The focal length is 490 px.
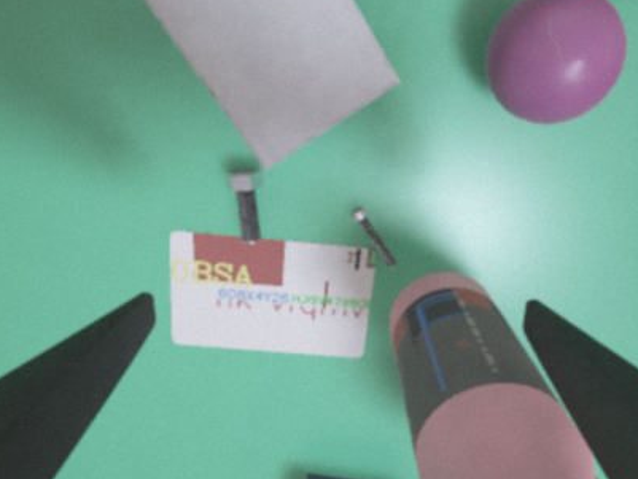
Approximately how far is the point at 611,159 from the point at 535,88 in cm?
6.9

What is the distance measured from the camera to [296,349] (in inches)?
8.71

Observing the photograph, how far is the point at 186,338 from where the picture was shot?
221mm

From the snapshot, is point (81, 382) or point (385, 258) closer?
point (81, 382)

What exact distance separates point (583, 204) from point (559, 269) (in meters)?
0.03

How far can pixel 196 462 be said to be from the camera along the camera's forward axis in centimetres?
24.7

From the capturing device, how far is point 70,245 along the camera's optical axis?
0.21 meters

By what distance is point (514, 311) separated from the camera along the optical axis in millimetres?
212

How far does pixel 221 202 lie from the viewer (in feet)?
0.65

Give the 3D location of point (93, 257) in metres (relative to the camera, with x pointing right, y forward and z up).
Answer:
(-0.094, 0.210, -0.007)

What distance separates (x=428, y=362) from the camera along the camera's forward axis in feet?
0.52

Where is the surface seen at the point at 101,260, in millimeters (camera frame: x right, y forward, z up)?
(-91, 210, -9)

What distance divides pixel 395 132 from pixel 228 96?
0.07 metres

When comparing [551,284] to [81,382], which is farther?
[551,284]

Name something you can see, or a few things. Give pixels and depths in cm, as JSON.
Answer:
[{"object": "block", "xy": [261, 29], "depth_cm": 13.2}, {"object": "card", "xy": [269, 293], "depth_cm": 21.2}, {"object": "bottle", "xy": [487, 424], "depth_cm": 12.3}, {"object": "ball", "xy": [556, 54], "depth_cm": 13.7}, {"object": "bolt", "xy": [373, 236], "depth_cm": 19.7}]

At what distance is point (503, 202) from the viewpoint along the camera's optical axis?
195mm

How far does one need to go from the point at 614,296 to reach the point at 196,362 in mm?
191
